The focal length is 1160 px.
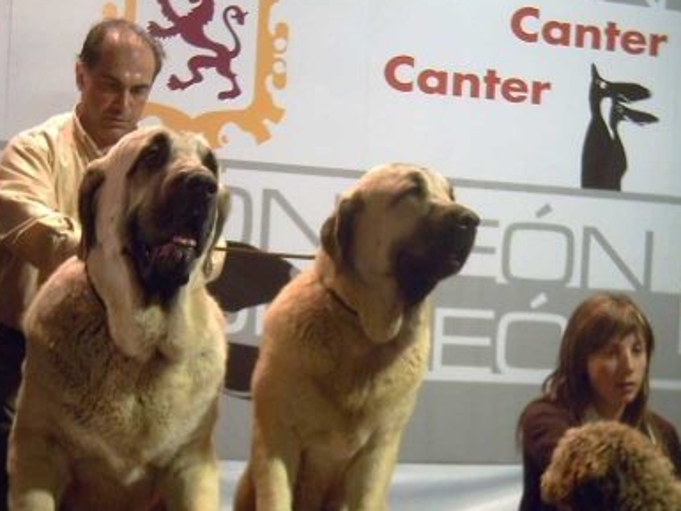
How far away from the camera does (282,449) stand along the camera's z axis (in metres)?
2.24

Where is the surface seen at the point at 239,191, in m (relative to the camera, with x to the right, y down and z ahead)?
(-0.30, -0.19, 3.46)

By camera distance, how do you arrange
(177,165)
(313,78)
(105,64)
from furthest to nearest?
(313,78), (105,64), (177,165)

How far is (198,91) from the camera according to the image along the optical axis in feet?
11.2

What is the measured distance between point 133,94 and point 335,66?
3.41 feet

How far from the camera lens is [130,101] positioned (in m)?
2.63

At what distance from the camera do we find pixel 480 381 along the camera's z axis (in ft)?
12.1

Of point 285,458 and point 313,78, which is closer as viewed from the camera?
point 285,458

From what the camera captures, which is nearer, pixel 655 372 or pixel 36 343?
pixel 36 343

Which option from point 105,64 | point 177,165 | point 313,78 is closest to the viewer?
point 177,165

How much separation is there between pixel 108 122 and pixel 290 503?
0.97 m

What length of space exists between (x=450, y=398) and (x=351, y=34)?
46.2 inches

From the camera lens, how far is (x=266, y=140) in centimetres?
349

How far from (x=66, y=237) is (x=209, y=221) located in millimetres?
438

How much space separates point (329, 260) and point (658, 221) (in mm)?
1909

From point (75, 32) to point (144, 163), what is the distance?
1.44 meters

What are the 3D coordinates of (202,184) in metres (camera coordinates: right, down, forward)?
(-0.23, -0.12, 1.94)

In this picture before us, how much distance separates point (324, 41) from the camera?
3537 mm

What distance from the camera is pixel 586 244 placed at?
3804 millimetres

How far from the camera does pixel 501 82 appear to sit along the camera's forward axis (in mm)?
3723

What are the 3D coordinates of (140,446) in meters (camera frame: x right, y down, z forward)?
(-0.36, 0.35, 2.08)

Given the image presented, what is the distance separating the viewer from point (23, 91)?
327 centimetres
